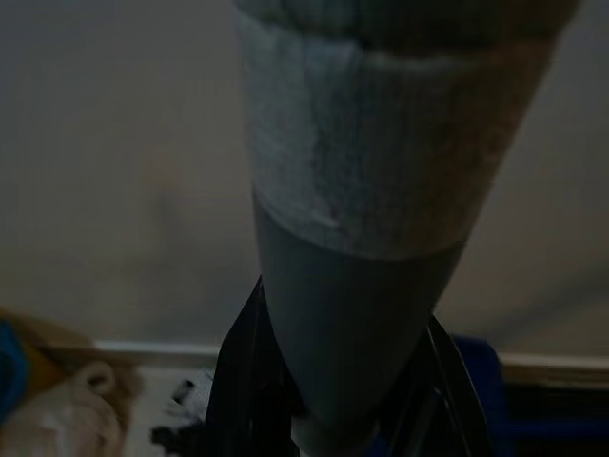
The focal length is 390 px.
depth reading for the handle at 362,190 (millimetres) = 49
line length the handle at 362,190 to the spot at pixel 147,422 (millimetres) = 772
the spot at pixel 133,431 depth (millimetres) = 668
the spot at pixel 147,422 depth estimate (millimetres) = 677
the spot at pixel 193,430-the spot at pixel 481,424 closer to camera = spot at pixel 481,424
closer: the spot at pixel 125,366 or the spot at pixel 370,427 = spot at pixel 370,427
